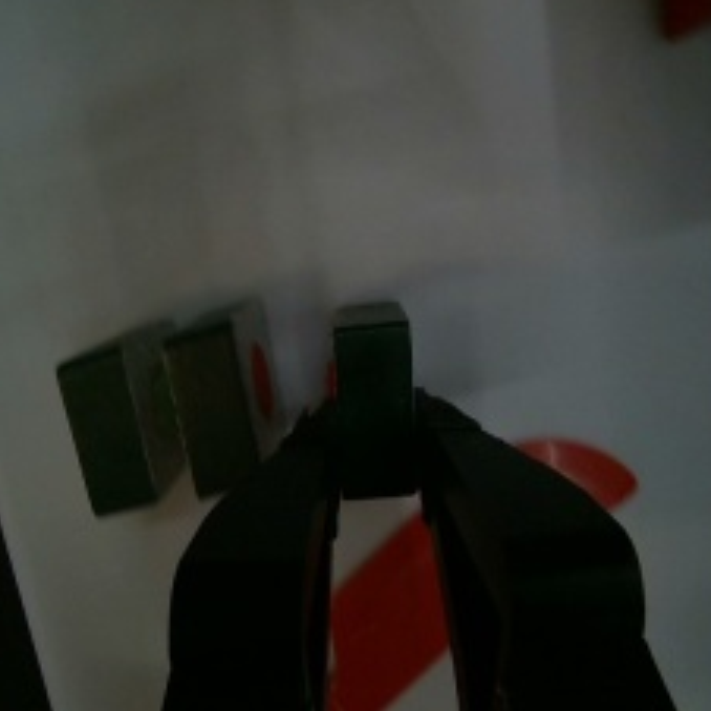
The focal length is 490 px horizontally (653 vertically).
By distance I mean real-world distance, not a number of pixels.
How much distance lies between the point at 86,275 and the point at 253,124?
71 millimetres

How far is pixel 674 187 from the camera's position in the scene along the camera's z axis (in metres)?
0.160

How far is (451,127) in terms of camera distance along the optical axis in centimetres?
16.0

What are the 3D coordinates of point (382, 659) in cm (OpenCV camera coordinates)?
(1.0, 8.7, 18.6)

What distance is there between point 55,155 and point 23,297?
0.039m

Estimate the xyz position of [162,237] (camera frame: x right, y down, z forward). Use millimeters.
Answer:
(-66, -30, 168)

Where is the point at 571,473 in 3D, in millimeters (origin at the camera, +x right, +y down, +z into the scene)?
(76, 31, 174)

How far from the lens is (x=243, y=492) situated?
3.59 inches

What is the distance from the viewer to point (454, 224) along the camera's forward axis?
164 millimetres

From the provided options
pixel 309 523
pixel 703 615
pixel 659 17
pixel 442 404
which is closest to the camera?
pixel 309 523

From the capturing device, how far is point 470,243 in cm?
16.5

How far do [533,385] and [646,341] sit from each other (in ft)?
0.130

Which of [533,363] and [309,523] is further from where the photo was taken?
[533,363]

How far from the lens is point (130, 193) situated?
0.545 ft

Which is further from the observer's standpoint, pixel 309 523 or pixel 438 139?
pixel 438 139

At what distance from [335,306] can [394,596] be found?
0.274 ft

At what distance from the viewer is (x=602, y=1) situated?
152mm

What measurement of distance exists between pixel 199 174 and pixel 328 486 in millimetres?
101

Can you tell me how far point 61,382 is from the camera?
0.136 m

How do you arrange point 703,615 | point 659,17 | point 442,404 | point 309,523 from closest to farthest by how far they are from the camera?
point 309,523 < point 442,404 < point 659,17 < point 703,615

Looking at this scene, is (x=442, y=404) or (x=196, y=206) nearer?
(x=442, y=404)

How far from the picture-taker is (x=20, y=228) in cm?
16.9

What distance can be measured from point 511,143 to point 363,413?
3.33 inches
